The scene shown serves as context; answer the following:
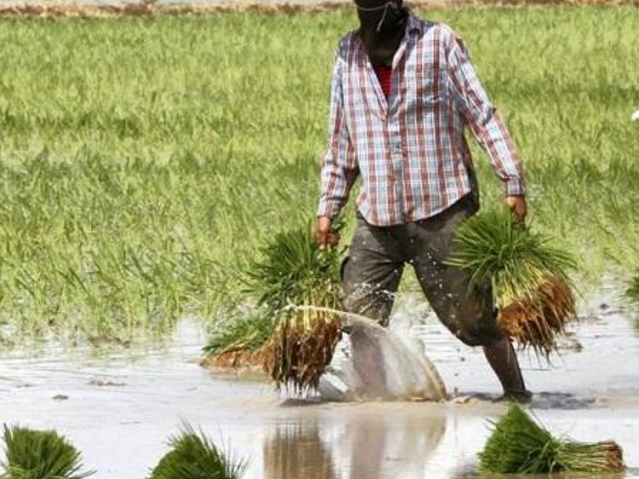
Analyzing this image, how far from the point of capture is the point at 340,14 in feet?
256

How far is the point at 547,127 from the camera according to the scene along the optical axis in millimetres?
39006

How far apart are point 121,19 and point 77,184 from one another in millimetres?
45551

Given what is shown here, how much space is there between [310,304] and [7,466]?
3.83 m

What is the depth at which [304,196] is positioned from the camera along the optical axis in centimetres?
2966

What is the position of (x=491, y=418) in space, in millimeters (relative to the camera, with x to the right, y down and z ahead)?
(576, 600, 16924)

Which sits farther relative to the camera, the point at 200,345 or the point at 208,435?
the point at 200,345

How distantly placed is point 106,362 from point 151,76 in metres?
33.0

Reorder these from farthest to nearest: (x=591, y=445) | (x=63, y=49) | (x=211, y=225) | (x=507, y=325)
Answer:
(x=63, y=49)
(x=211, y=225)
(x=507, y=325)
(x=591, y=445)

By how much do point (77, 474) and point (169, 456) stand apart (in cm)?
132

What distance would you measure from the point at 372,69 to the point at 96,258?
23.3ft

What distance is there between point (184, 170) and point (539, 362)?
1344 centimetres

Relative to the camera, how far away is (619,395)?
18.2 m

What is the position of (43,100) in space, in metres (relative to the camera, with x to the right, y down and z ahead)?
(-2.55, -1.29, 46.72)

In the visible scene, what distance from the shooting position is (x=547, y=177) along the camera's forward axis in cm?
3143

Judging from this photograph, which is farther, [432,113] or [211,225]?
[211,225]

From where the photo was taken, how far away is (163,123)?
41.6 meters

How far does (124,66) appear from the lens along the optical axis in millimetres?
55903

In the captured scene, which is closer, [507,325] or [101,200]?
[507,325]

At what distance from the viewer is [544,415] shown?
1714cm

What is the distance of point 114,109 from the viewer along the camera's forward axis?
4444 cm

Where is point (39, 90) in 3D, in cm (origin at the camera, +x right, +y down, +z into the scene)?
(-273, -145, 4920)

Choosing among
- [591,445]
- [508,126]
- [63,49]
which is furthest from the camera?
[63,49]
